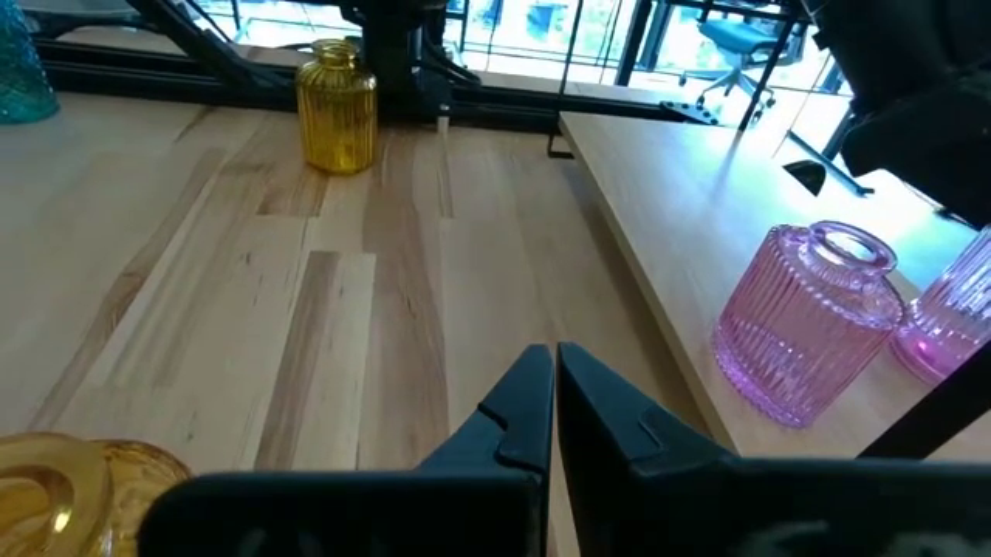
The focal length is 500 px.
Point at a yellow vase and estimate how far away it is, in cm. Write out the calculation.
Position in the image: (335, 85)
Edges: (333, 41), (341, 172)
Apparent span = √((341 - 333)² + (172 - 41)²) = 131 px
Real span ≈ 10.0 cm
Depth = focal length × real span / apparent span = 500 × 10.0 / 131 = 38.2 cm
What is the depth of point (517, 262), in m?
0.37
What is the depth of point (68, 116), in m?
0.42
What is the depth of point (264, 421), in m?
0.24
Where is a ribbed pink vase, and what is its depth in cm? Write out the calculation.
Position in the image: (813, 311)
Edges: (747, 397), (866, 233)
Apparent span = √((866 - 747)² + (397 - 233)²) = 203 px
Real span ≈ 8.7 cm
Depth = focal length × real span / apparent span = 500 × 8.7 / 203 = 21.4 cm
